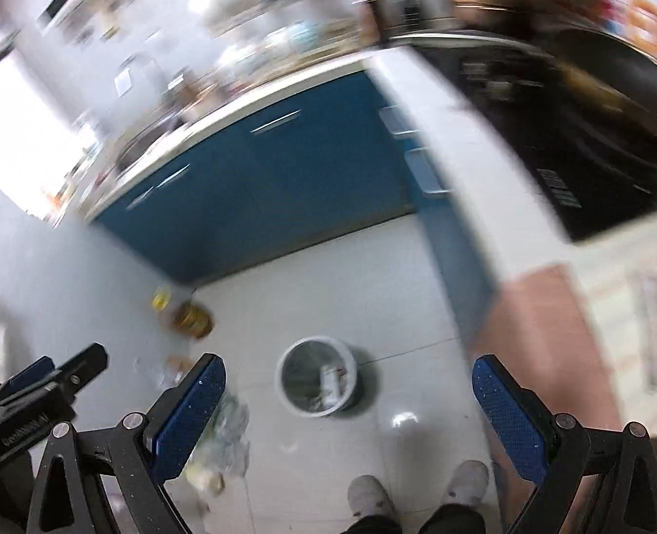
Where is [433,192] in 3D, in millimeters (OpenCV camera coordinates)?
(182, -131, 487)

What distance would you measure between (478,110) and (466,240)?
9.97 inches

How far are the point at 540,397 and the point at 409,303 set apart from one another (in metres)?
0.900

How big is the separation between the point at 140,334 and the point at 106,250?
0.392m

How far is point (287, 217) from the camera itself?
3.863 feet

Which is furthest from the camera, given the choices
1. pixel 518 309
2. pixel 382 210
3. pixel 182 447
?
pixel 382 210

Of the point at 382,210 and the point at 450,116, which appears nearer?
the point at 450,116

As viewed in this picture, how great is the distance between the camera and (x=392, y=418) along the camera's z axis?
92.7cm

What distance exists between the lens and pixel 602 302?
0.227 metres

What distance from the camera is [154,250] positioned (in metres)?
1.188

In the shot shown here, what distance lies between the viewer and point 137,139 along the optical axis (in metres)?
1.145

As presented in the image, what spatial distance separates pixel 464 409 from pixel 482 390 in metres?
0.958

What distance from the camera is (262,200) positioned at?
3.524ft

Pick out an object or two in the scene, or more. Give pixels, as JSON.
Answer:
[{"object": "pan", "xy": [637, 81]}]

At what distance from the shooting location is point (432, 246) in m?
0.970

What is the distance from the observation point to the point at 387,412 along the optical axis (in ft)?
3.100

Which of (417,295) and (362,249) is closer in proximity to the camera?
(417,295)

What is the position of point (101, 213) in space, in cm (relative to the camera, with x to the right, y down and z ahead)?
(-92.7, -21.6, 93.4)
